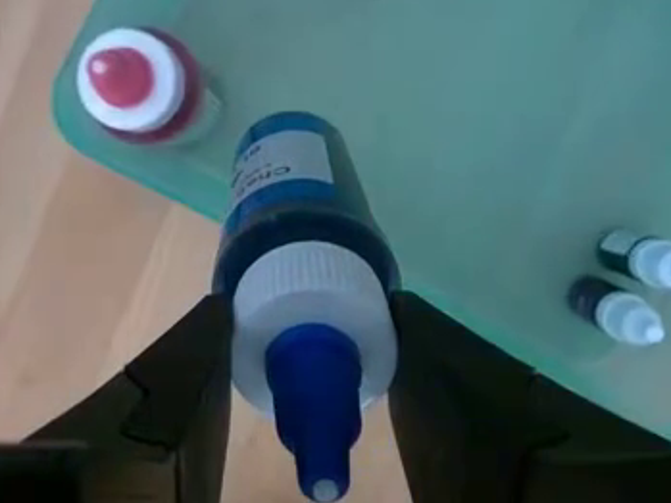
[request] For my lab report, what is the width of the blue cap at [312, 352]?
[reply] It's about 12 mm across.
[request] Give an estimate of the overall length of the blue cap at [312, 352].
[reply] It comes to about 24 mm.
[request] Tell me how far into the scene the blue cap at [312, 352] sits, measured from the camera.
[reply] About 89 mm from the camera.
